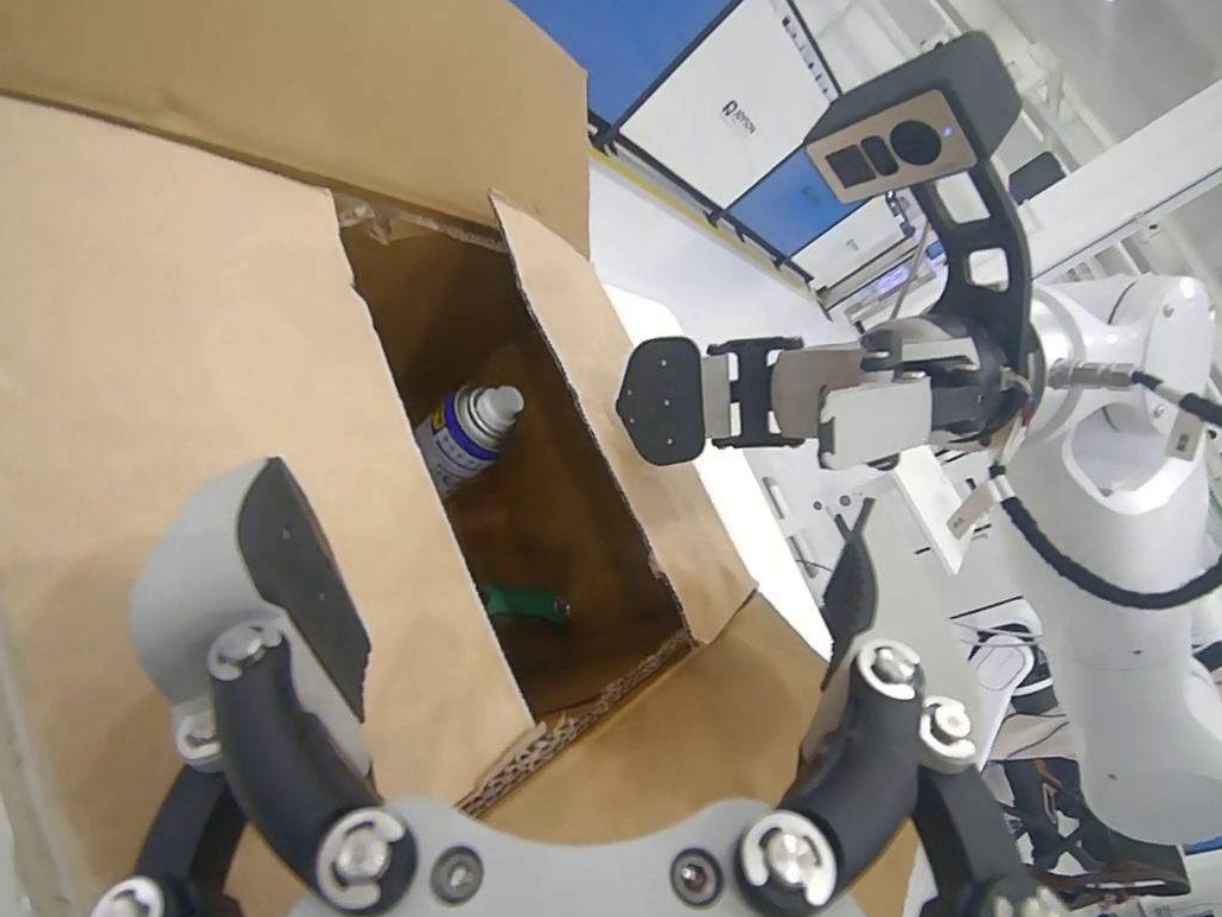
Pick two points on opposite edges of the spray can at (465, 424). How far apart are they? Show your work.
Real size ≈ 4.4 cm
Edge pixels: (446, 398), (493, 462)
Size in pixels = sqrt((493 - 446)^2 + (462 - 398)^2) = 79 px
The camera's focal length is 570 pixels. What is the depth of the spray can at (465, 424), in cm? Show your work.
Distance = focal length * real size / size in pixels = 570 * 4.4 / 79 = 31.7 cm
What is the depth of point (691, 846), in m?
0.061
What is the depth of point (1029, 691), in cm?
162.7
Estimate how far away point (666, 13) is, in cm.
244.3
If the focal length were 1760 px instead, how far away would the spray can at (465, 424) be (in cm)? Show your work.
Distance = focal length * real size / size in pixels = 1760 * 4.4 / 79 = 98.0 cm
